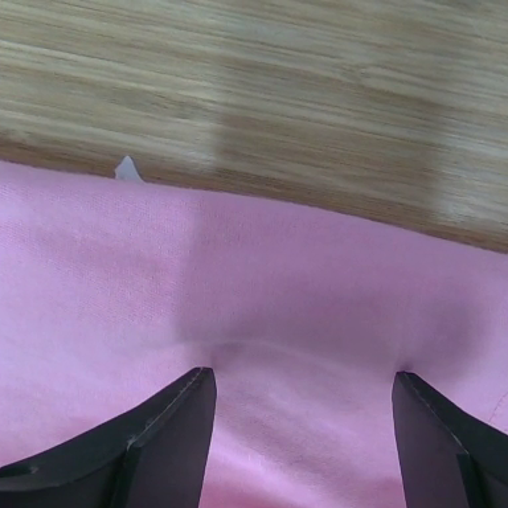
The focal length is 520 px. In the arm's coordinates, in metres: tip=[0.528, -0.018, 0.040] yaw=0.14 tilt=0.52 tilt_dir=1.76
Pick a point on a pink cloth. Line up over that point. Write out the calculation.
Pink cloth: at (50, 296)
Where the gripper would land: (301, 367)
Offset right in the image ≈ -0.074 m
Offset up in the image ≈ 0.021 m
Image right, in the arm's axes = (cos(yaw), sin(yaw)) = (cos(0.14), sin(0.14)) = (0.990, 0.140)
Image up, in the arm's axes = (-sin(yaw), cos(yaw)) = (-0.140, 0.990)
Move = offset right · image right + offset up · image up = -0.074 · (0.990, 0.140) + 0.021 · (-0.140, 0.990) = (-0.076, 0.010) m
New position = tip + move = (0.528, -0.018) + (-0.076, 0.010) = (0.452, -0.008) m
Distance to move = √((-0.076)² + 0.010²) = 0.077 m
Lined up before the move (within 0.02 m)? 0.077 ≥ 0.02, so no
